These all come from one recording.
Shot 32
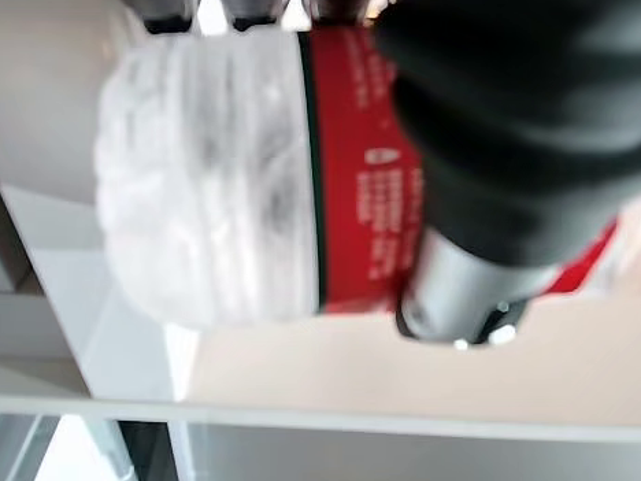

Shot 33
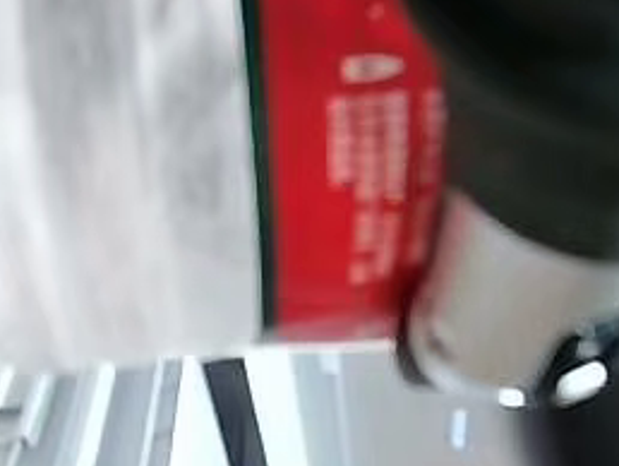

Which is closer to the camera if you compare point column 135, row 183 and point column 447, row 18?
point column 447, row 18
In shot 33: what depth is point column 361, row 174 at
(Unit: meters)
0.085
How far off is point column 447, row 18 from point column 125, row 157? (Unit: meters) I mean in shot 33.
0.039
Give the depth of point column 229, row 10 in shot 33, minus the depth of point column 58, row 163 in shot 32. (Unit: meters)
-0.039
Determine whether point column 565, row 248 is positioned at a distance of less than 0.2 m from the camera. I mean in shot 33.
yes
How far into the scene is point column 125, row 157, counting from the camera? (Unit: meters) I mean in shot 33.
0.082
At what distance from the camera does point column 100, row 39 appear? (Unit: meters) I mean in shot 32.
0.098
